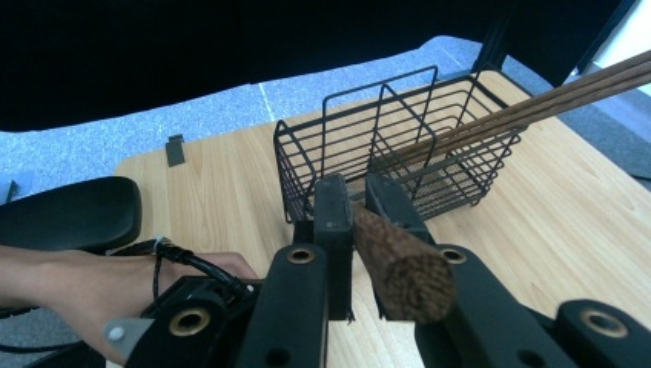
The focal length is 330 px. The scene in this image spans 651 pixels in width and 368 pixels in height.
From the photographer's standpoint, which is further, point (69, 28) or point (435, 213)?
point (69, 28)

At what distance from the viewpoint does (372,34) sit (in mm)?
1345

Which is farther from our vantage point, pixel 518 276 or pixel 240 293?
pixel 518 276

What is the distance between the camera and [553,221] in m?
0.37

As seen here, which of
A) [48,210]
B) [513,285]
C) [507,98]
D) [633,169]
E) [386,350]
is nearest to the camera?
[386,350]

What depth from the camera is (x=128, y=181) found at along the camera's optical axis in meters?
0.38

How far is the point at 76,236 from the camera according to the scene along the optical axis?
0.34 metres

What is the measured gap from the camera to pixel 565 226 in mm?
362

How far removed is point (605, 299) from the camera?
311 millimetres

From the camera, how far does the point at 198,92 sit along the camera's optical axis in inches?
49.69

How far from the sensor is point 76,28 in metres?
0.92

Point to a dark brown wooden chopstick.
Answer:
[399, 266]

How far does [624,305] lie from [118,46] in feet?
4.12

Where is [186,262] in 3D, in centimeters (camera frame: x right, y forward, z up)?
(-9.2, 22.1, -5.3)

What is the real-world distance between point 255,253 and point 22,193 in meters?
1.33

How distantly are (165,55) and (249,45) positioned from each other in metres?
0.28

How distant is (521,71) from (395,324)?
70.66 inches

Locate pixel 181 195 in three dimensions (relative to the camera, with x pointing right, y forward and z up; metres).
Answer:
(-0.169, 0.394, -0.014)
